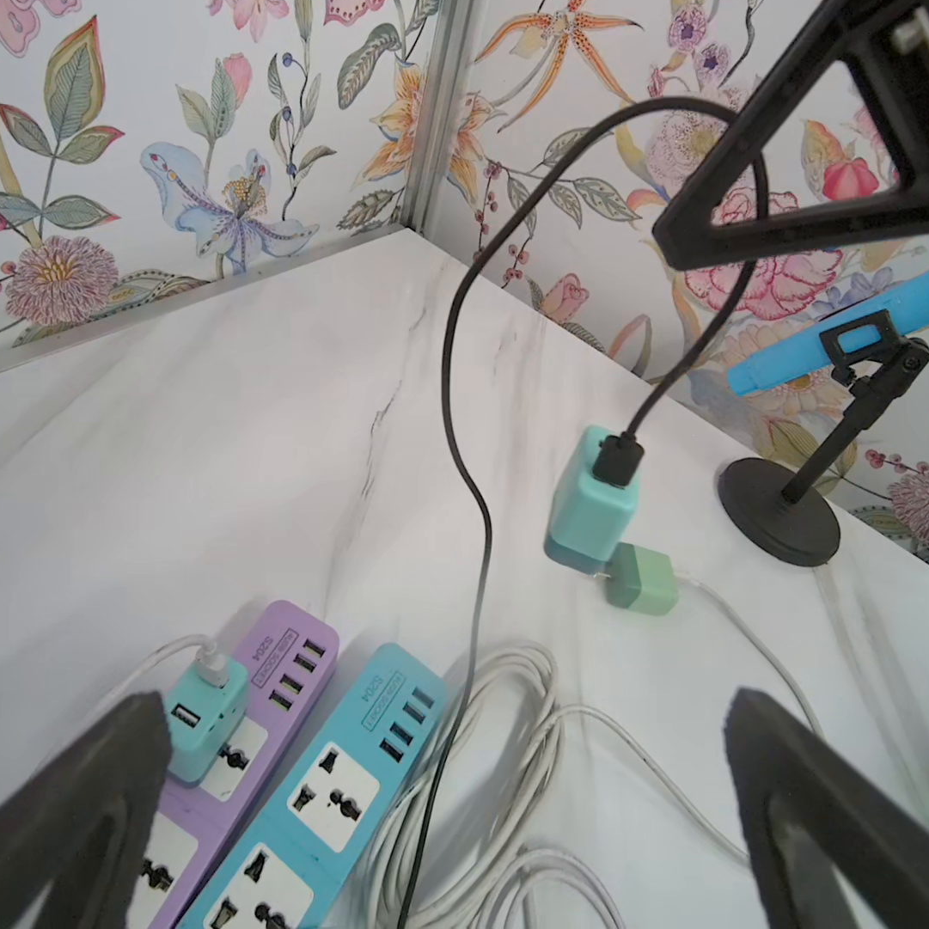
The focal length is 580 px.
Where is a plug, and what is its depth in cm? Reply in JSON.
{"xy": [202, 705], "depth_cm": 25.4}
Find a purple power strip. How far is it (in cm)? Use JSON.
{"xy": [288, 647], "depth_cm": 32.5}
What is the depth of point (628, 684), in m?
0.392
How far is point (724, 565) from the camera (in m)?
0.494
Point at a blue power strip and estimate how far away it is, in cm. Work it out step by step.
Location: (277, 883)
Edges: (282, 782), (368, 843)
Size in the image = √((368 − 282)² + (843 − 782)²) = 105 px
Actual size ≈ 4.8 cm
Depth = focal length × actual size / size in the image = 580 × 4.8 / 105 = 26.5 cm
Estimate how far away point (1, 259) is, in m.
0.452
